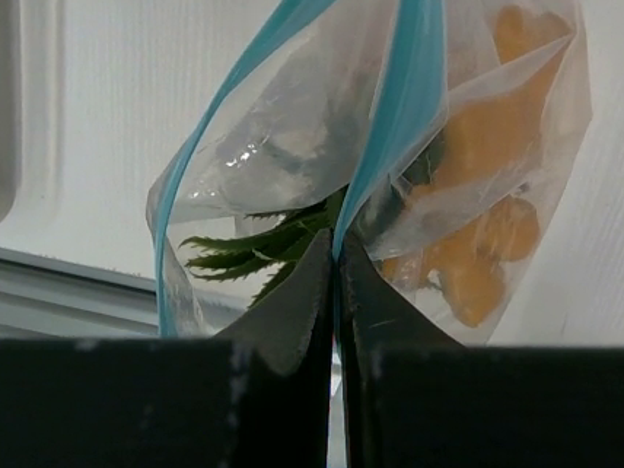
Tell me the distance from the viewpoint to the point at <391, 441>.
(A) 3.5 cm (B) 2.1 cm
A
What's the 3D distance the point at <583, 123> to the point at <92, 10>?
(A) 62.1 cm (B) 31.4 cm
B
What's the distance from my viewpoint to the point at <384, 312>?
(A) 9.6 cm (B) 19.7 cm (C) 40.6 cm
A
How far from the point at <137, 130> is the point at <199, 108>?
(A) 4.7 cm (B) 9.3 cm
A
